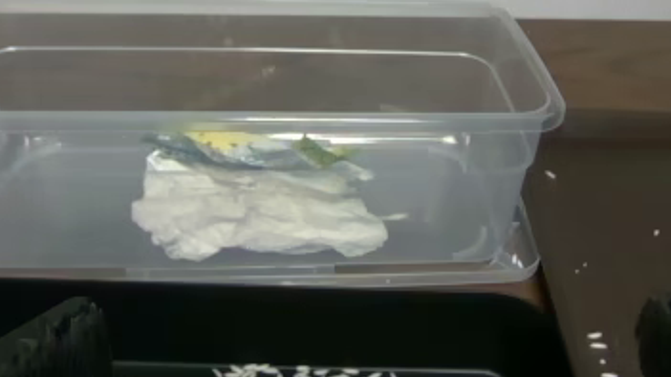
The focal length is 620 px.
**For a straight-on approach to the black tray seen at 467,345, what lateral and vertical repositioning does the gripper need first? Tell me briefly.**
Just 4.3 cm right and 14.3 cm down.

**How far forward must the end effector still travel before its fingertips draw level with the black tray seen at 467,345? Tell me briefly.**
Roughly 13.0 cm ahead of the tips.

